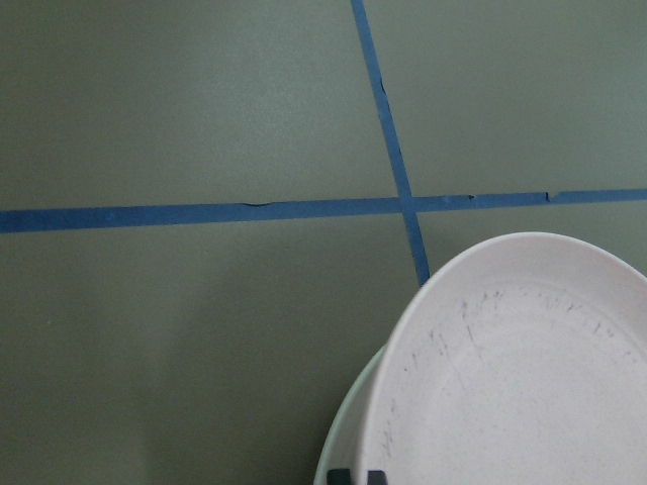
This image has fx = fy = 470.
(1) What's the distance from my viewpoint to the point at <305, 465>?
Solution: 21cm.
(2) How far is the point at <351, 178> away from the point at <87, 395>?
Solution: 17cm.
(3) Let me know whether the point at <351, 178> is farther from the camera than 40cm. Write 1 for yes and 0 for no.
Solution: 0
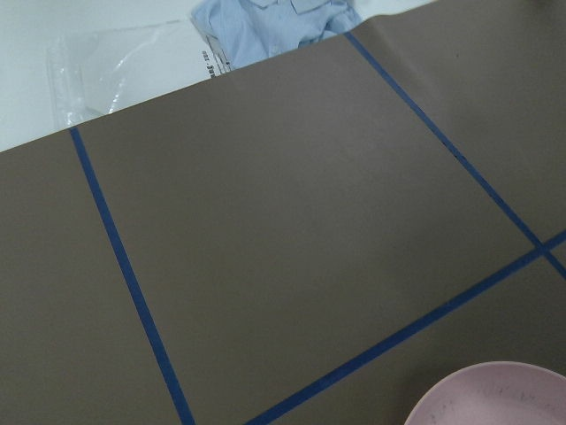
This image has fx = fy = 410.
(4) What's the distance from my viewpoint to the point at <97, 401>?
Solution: 31cm.
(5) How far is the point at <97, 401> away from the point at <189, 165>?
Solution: 22cm.
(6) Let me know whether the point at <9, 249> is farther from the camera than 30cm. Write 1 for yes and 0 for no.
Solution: 1
